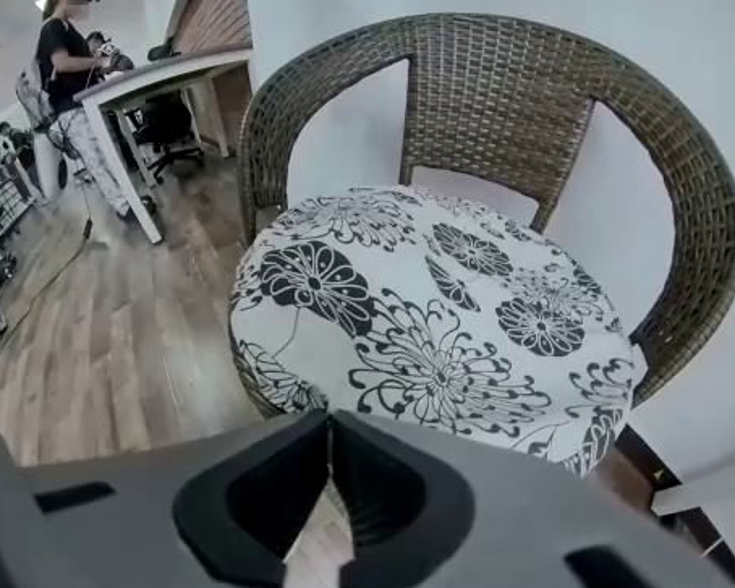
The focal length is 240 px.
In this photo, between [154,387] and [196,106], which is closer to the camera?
[154,387]

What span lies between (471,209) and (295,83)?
30.9 centimetres

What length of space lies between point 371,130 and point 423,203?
243mm

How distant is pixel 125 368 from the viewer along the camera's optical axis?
0.50 m

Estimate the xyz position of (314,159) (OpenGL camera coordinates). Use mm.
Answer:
(-130, 353, -575)

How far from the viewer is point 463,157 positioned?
1.139 feet

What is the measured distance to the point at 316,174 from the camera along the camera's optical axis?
608 mm

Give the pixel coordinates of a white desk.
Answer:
[157,76]

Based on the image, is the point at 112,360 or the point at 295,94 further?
the point at 112,360

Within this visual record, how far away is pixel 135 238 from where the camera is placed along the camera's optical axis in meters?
0.94

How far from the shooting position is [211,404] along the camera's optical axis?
489mm

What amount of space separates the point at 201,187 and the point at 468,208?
171.8 centimetres

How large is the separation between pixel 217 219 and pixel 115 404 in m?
0.93

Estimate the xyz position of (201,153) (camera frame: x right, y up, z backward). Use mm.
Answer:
(-1623, 1436, -1875)

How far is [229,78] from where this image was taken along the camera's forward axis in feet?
3.70

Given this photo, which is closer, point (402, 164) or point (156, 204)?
point (402, 164)

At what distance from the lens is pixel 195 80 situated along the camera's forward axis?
1.17m

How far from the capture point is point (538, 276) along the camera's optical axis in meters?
0.27
